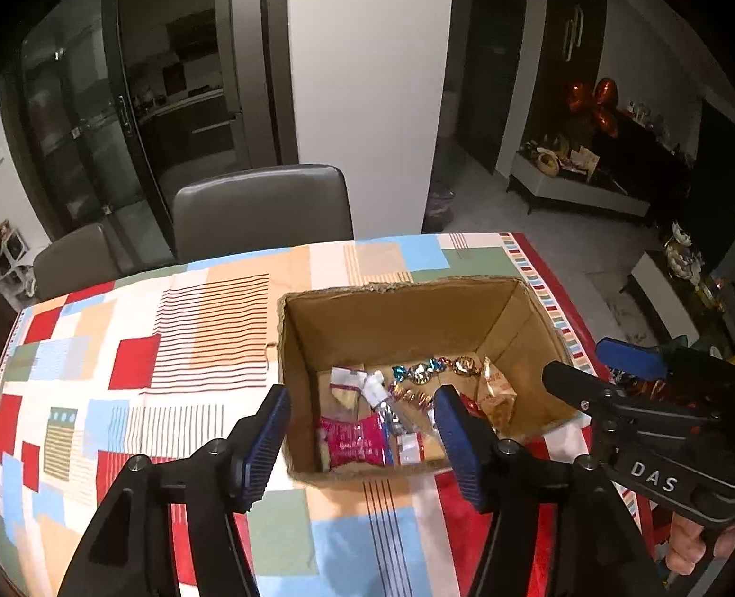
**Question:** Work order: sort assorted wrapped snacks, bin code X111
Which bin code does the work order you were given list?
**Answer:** X111

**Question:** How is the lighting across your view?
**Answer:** The table is brightly lit, while the rooms in the background are much dimmer.

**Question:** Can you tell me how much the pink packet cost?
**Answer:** No, I can't tell its price from this photo.

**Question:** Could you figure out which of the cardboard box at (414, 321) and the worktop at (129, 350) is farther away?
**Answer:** The worktop

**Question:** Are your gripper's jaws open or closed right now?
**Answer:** The jaws are open, with a wide gap between them.

